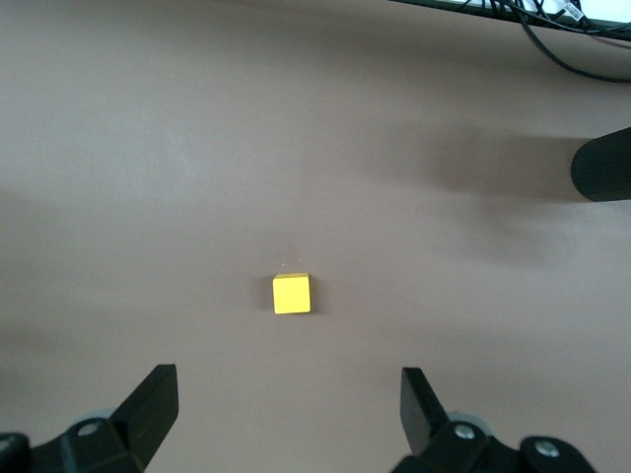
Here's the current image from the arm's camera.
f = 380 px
Query: Side of the yellow block with respect to the end effector: left or right?
Result: Left, judging by the image.
Query: What advance is still needed to bring the fingertips level with the yellow block? I need it in meters.
Result: Around 0.357 m to go.
